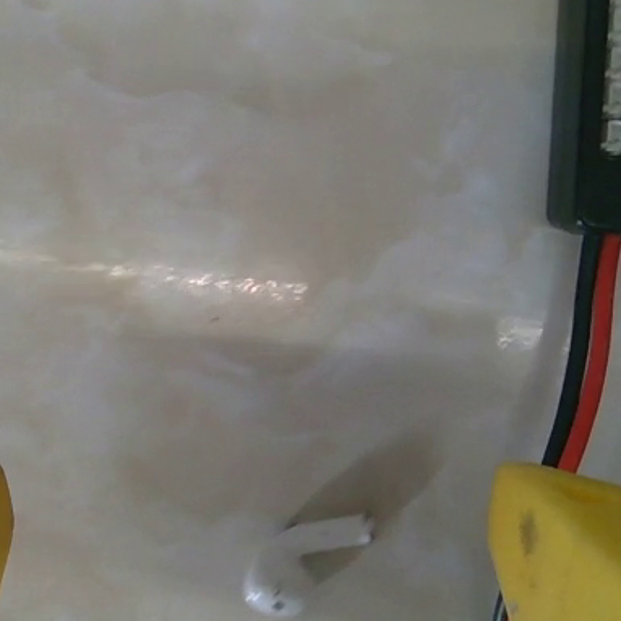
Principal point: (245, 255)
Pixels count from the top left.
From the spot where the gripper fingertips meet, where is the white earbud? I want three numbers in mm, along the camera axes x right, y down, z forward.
(11, 41, 57)
